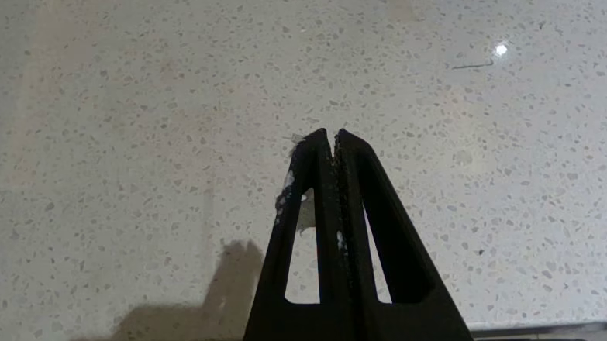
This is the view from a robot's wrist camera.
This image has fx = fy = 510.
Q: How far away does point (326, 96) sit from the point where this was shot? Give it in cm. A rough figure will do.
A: Somewhere near 29 cm.
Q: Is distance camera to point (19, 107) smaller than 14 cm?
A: no
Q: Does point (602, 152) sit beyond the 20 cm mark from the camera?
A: yes
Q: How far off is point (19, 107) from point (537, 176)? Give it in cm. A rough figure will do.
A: The distance is about 29 cm.
